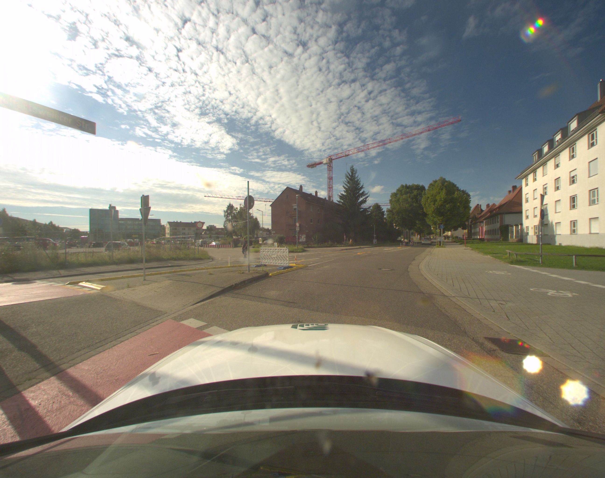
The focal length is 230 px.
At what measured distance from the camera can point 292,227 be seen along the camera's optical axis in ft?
160

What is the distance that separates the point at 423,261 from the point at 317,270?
853 cm

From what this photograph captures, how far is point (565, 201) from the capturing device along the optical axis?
1031 inches

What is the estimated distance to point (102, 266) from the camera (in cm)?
1305

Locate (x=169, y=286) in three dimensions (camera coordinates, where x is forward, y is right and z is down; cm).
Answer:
(693, -421, 146)

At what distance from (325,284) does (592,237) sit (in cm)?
3008

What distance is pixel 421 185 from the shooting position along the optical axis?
226ft

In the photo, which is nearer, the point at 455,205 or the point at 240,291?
the point at 240,291

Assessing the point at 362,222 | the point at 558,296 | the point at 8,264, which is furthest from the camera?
the point at 362,222

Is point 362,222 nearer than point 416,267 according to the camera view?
No

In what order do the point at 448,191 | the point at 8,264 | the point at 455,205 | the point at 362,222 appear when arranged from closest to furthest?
1. the point at 8,264
2. the point at 455,205
3. the point at 448,191
4. the point at 362,222

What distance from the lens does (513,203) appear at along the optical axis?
54.0 meters

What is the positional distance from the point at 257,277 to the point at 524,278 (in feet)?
32.2

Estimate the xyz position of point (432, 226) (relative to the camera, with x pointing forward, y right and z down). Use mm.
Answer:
(38087, 21098, -1908)

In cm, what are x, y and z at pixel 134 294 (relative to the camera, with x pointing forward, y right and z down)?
(621, -472, 154)

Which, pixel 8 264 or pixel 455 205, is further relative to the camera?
pixel 455 205

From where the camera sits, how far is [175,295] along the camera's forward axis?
5.91 metres

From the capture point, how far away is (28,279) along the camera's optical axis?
9525 mm

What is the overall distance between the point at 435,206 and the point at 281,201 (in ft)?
101

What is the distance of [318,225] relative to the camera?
53091 millimetres

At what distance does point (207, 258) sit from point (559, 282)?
20.0 m

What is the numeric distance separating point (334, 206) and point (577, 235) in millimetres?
46961

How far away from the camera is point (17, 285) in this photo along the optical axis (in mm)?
8094
